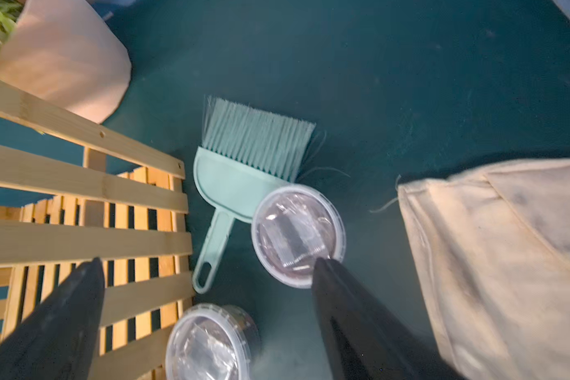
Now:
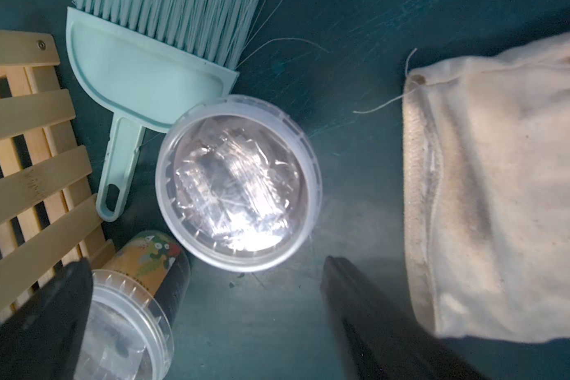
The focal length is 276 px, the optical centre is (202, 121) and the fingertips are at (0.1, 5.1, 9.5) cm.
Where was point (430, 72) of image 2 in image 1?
[408, 186]
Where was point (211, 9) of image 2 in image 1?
[279, 150]
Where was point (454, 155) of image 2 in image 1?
[436, 238]
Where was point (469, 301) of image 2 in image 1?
[484, 360]
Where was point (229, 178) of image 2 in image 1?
[293, 227]
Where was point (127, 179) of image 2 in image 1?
[218, 257]
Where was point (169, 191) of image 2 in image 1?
[258, 238]
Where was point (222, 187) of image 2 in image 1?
[289, 233]
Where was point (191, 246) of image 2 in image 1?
[270, 271]
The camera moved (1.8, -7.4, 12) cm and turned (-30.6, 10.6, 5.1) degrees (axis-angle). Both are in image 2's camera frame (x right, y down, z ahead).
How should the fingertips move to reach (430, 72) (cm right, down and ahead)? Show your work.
Match in image 1: (408, 186)
Lens distortion: small
Without the rotation = (408, 186) rotated by (30.6, -10.6, -5.1) degrees = (340, 20)
Shift in x = 340 − 430 = -90 px
Pixels from centre = 340 − 202 = 138 px
Depth = (focal length × move right − pixels from centre × move ahead) ÷ shift = (276 × 1.8 − 138 × 12) ÷ (-90) = (496.8 − 1656) ÷ (-90) = -1159.2 ÷ (-90) = 12.9 cm
Right of the camera ≈ 10.6 cm
Down from the camera ≈ -2.1 cm
From the fingertips = (right, down, depth) − fingertips = (10.6, -2.1, 12.9) − (0.1, 5.1, 9.5) = (10.5, -7.2, 3.4) cm
Between the fingers? no
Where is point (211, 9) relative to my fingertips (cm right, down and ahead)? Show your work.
Match in image 1: (279, 150)
Lens distortion: small, but non-square pixels can throw off triangulation
Depth by eye ≈ 16.6 cm
Right of the camera ≈ 0.5 cm
Down from the camera ≈ -6.3 cm
From the fingertips = (right, down, depth) − fingertips = (0.5, -6.3, 16.6) − (0.1, 5.1, 9.5) = (0.4, -11.4, 7.1) cm
Between the fingers? no
